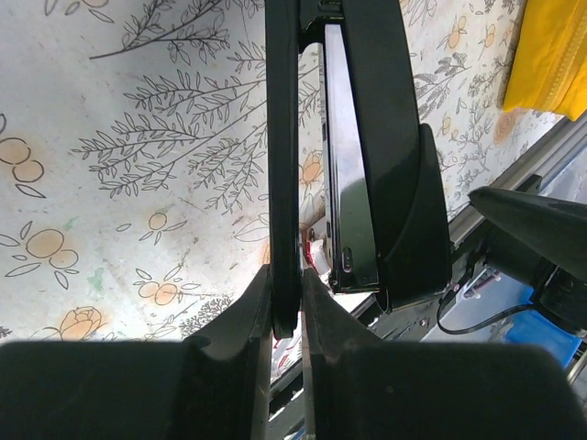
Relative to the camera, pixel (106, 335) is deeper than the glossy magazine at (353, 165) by 4.8 cm.
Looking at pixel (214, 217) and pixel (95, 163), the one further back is pixel (214, 217).
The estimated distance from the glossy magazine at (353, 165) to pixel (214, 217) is 8.6 cm.
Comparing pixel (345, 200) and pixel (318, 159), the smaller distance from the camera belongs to pixel (345, 200).
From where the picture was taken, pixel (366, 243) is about 12.5 cm away.
